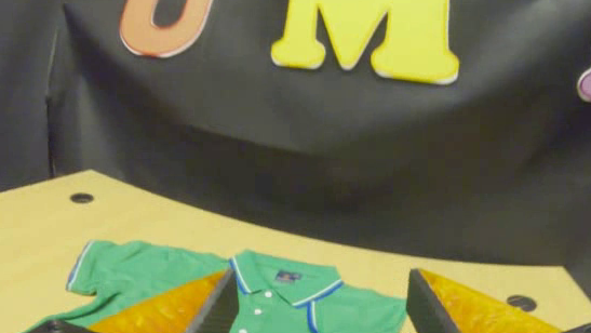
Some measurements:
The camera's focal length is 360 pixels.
[INFO] farther item, the spot at (299,227) vs the spot at (301,3): The spot at (299,227)
[INFO] depth at the spot at (197,242): 60.7 cm
[INFO] camera-to-spot at (168,125) distance: 76.6 cm
[INFO] the spot at (349,112) camera depth: 60.1 cm
[INFO] the spot at (301,3) ↔ the spot at (197,242) distance: 54.6 cm
[INFO] shallower of the spot at (292,188) and the spot at (346,77): The spot at (346,77)
[INFO] Euclidean distance the spot at (168,125) to the spot at (292,188): 33.5 cm
